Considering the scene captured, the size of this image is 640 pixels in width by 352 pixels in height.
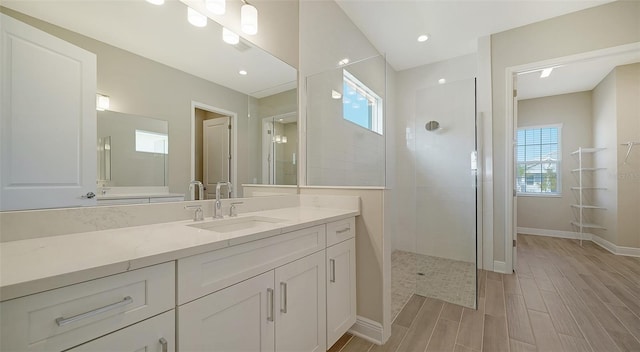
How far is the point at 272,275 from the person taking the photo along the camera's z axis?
112 centimetres

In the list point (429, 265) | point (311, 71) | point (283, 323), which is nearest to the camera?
point (283, 323)

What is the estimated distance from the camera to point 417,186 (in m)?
2.90

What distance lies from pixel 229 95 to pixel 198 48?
31cm

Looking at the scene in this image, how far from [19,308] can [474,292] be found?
2.67 metres

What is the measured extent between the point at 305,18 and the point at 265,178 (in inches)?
60.3

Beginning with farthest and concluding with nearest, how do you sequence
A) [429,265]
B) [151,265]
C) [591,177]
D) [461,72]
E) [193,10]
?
[591,177]
[461,72]
[429,265]
[193,10]
[151,265]

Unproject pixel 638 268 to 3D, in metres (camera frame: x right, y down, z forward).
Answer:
(3.79, 1.10, 2.96)

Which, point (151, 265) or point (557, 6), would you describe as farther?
point (557, 6)

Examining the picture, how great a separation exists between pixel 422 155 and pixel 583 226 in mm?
3630

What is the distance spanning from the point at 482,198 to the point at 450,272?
3.47ft

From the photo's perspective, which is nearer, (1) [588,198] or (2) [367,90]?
(2) [367,90]

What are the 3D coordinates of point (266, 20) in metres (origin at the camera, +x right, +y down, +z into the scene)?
(-0.41, -1.20, 1.93)

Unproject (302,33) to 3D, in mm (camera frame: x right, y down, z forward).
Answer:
(-161, -1308, 2283)

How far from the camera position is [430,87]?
9.41ft

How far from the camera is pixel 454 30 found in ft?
9.77

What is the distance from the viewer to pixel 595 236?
4215mm

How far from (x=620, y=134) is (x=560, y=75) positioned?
117cm

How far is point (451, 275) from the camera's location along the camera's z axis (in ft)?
8.52

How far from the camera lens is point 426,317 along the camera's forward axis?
1.96m

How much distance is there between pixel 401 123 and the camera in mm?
3766

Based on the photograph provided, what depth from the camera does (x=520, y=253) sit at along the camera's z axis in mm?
3684

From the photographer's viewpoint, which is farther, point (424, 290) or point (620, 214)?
point (620, 214)
